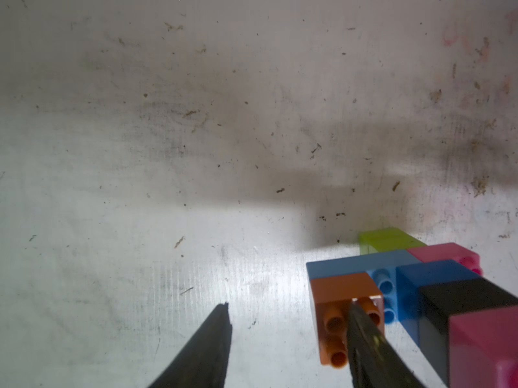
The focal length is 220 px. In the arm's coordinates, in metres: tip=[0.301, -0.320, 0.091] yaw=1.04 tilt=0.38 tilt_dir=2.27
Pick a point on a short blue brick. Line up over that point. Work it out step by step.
Short blue brick: pixel (424, 274)
Going straight down, the gripper lands at: (275, 250)
Gap right in the picture ~ 0.069 m
Gap up in the picture ~ 0.011 m (as if seen from straight overhead; perspective puts the point's pixel below the landing spot)
Picture right, in the arm's axes = (cos(yaw), sin(yaw)) = (cos(1.04), sin(1.04)) = (0.506, 0.862)
Picture up, in the arm's axes = (-sin(yaw), cos(yaw)) = (-0.862, 0.506)
Move = gap right * picture right + gap up * picture up = 0.069 * (0.506, 0.862) + 0.011 * (-0.862, 0.506) = (0.025, 0.065) m
Target = tip + move = (0.301, -0.320) + (0.025, 0.065) = (0.326, -0.255) m
Length of the move = sqrt(0.025**2 + 0.065**2) = 0.070 m
Lined up already (within 0.02 m)? 0.070 >= 0.02, so no
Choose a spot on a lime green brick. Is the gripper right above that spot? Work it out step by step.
Lime green brick: pixel (384, 240)
Going straight down, the gripper lands at: (275, 250)
Gap right in the picture ~ 0.080 m
Gap up in the picture ~ 0.011 m
Picture right, in the arm's axes = (cos(yaw), sin(yaw)) = (cos(1.04), sin(1.04)) = (0.506, 0.862)
Picture up, in the arm's axes = (-sin(yaw), cos(yaw)) = (-0.862, 0.506)
Move = gap right * picture right + gap up * picture up = 0.080 * (0.506, 0.862) + 0.011 * (-0.862, 0.506) = (0.031, 0.075) m
Target = tip + move = (0.301, -0.320) + (0.031, 0.075) = (0.332, -0.245) m
Length of the move = sqrt(0.031**2 + 0.075**2) = 0.081 m
Lined up (within 0.02 m)? 0.081 >= 0.02, so no
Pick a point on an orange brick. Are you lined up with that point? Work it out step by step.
Orange brick: pixel (336, 291)
Going straight down, the gripper lands at: (275, 250)
Gap right in the picture ~ 0.023 m
Gap up in the picture ~ 0.006 m (as if seen from straight overhead; perspective puts the point's pixel below the landing spot)
Picture right, in the arm's axes = (cos(yaw), sin(yaw)) = (cos(1.04), sin(1.04)) = (0.506, 0.862)
Picture up, in the arm's axes = (-sin(yaw), cos(yaw)) = (-0.862, 0.506)
Move = gap right * picture right + gap up * picture up = 0.023 * (0.506, 0.862) + 0.006 * (-0.862, 0.506) = (0.006, 0.023) m
Target = tip + move = (0.301, -0.320) + (0.006, 0.023) = (0.307, -0.297) m
Length of the move = sqrt(0.006**2 + 0.023**2) = 0.024 m
Lined up (within 0.02 m)? 0.024 >= 0.02, so no
